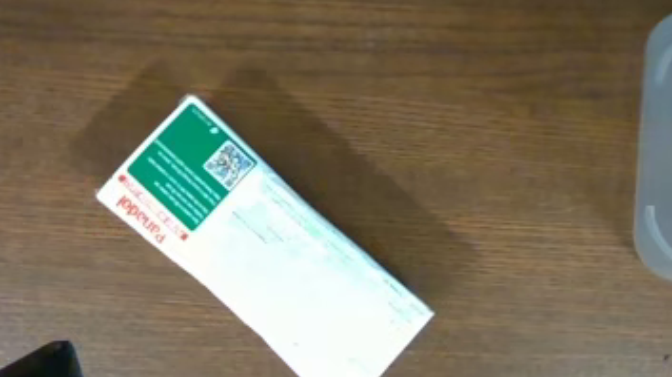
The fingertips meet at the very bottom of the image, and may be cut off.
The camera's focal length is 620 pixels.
Distance, please: fingertips to the green label at column 195, row 162.
15 cm
